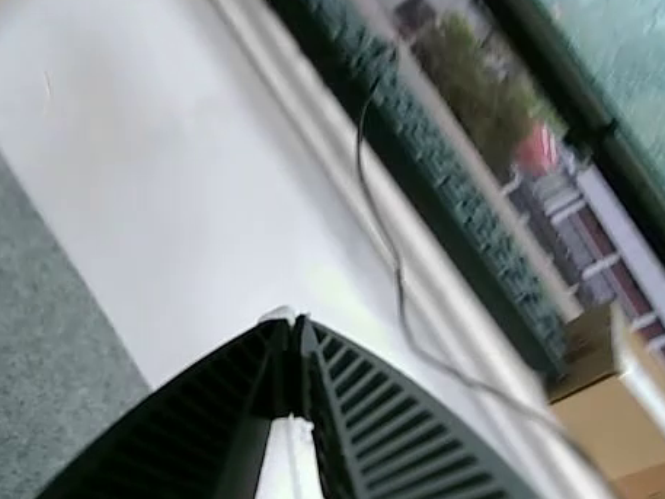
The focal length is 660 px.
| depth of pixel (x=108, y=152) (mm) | 592 |
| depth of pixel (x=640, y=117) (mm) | 1302 |
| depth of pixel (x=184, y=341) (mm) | 560 |
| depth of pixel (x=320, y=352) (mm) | 121 |
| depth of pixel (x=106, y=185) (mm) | 575 |
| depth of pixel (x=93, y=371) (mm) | 492 |
